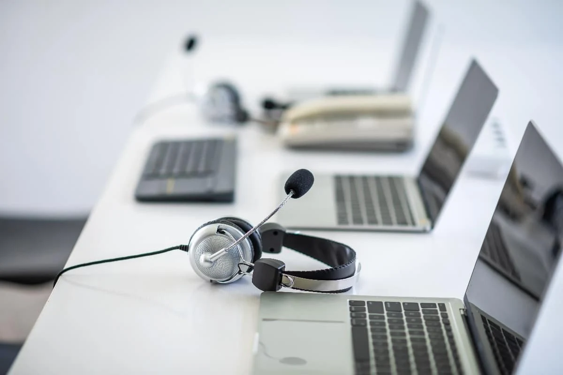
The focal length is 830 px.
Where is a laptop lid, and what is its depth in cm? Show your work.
Position in the image: (456, 138)
Endpoints: (431, 223), (483, 71)
Apparent size = √((483 − 431)² + (223 − 71)²) = 161 px
Real size ≈ 21.5 cm
Distance from the camera = focal length × real size / apparent size = 830 × 21.5 / 161 = 110.8 cm
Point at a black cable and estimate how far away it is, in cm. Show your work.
Position in the image: (120, 258)
Endpoints: (55, 277), (186, 245)
Apparent size = √((186 − 55)² + (277 − 245)²) = 135 px
Real size ≈ 16.3 cm
Distance from the camera = focal length × real size / apparent size = 830 × 16.3 / 135 = 100.2 cm
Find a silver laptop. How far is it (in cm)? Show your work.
Position in the image: (401, 190)
Endpoints: (288, 227), (498, 92)
Apparent size = √((498 − 288)² + (227 − 92)²) = 250 px
Real size ≈ 33.8 cm
Distance from the camera = focal length × real size / apparent size = 830 × 33.8 / 250 = 112.2 cm
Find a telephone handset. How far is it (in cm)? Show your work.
Position in the image: (350, 123)
Endpoints: (279, 127), (413, 120)
Apparent size = √((413 − 279)² + (127 − 120)²) = 134 px
Real size ≈ 21.3 cm
Distance from the camera = focal length × real size / apparent size = 830 × 21.3 / 134 = 131.9 cm
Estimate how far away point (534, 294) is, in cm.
82.3
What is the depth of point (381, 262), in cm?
102.8
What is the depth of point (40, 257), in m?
1.296
